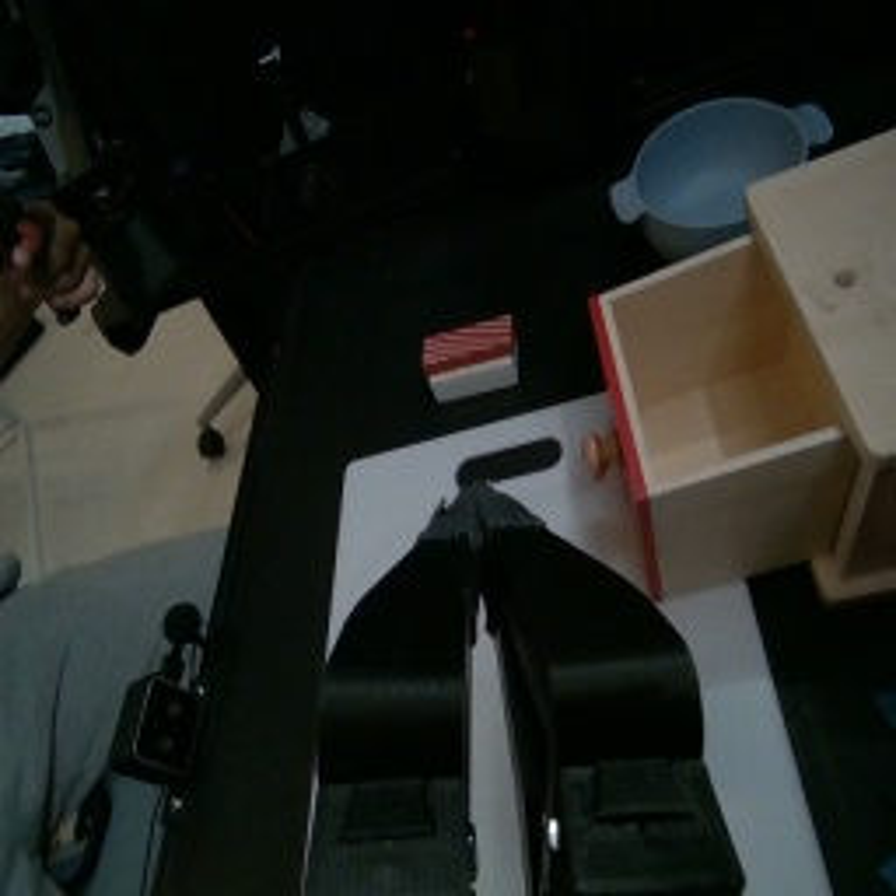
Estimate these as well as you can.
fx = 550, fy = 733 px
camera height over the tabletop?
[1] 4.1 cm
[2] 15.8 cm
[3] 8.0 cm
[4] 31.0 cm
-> [4]
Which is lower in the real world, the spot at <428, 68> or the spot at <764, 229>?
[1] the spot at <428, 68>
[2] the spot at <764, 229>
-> [1]
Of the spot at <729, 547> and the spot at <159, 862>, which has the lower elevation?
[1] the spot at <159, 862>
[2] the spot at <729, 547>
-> [1]
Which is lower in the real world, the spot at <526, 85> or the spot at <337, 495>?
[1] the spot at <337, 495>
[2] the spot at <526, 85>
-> [1]
